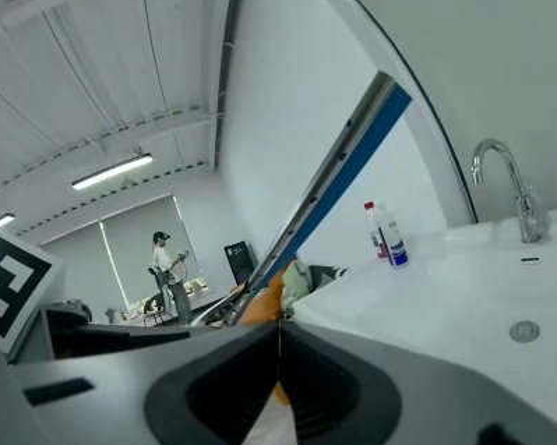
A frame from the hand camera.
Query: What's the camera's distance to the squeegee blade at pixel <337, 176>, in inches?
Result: about 3.8 in
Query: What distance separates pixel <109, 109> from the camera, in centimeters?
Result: about 181.9 cm
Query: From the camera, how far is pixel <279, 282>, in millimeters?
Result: about 1777 mm
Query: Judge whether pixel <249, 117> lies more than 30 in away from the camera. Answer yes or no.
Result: yes
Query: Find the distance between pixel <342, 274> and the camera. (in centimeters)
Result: about 120.7 cm
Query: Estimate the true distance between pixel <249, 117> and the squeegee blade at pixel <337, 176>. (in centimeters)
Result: about 205.1 cm
